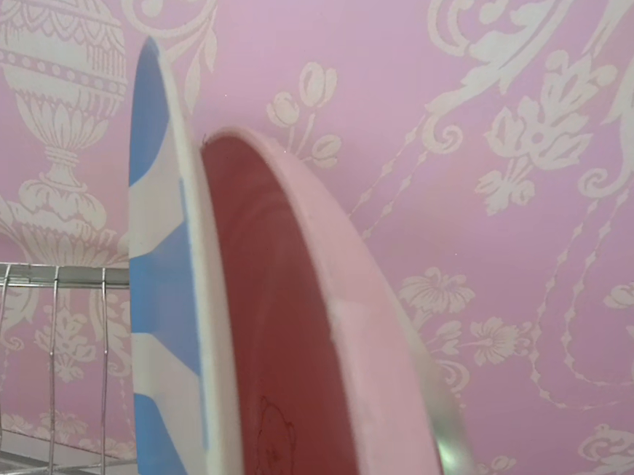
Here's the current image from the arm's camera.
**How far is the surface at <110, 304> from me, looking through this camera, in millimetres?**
Around 383 mm.

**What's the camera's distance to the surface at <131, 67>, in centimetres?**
Around 28.2 cm.

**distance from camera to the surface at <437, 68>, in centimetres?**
Around 29.0 cm.

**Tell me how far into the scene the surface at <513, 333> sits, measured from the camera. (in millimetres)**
Around 403 mm.

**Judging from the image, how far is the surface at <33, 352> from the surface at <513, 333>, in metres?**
Around 0.410 m.

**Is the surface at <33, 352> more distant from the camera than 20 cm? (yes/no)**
Yes.

